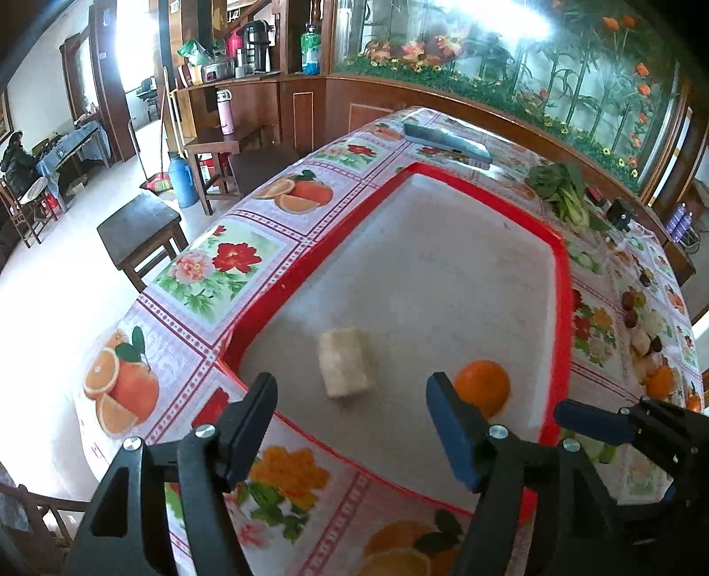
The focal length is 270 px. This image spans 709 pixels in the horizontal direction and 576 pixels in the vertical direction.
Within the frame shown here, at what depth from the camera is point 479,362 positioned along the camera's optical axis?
14.8cm

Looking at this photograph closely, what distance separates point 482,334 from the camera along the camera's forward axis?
188 millimetres

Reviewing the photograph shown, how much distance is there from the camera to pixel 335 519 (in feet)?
0.374

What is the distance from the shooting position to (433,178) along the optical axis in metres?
0.285

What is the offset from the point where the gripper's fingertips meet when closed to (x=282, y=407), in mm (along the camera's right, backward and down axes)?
(-40, -20, 26)

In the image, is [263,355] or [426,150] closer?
[263,355]

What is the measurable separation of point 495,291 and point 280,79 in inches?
54.72

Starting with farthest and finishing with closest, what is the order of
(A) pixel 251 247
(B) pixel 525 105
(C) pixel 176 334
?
(B) pixel 525 105, (A) pixel 251 247, (C) pixel 176 334

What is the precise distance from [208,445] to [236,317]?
127 mm

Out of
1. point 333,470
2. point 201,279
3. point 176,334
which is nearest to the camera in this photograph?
point 333,470

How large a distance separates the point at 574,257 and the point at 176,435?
0.447 metres

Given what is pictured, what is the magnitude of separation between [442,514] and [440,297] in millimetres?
156

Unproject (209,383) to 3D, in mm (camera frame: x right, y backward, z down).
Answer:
(-90, -153, 50)

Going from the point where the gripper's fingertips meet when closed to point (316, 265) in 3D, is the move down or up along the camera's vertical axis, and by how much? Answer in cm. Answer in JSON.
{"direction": "up", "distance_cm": 6.4}

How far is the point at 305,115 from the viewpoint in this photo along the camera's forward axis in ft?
3.780

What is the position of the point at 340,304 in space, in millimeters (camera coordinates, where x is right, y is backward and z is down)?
(-7, -194, -1)

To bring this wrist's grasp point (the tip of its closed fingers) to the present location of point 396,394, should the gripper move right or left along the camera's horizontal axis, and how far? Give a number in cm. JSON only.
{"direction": "right", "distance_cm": 2.9}

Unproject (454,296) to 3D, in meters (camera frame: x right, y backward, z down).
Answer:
(0.083, -0.206, -0.007)

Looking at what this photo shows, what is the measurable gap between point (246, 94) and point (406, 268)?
144.4cm

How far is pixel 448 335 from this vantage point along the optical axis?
0.185 metres

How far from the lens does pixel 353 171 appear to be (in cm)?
30.0

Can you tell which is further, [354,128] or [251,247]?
[354,128]

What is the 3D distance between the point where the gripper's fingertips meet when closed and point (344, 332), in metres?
0.028

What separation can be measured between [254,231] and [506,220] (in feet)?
0.886

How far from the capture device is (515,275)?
8.99 inches

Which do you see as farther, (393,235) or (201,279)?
(393,235)

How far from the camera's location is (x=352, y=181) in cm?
28.8
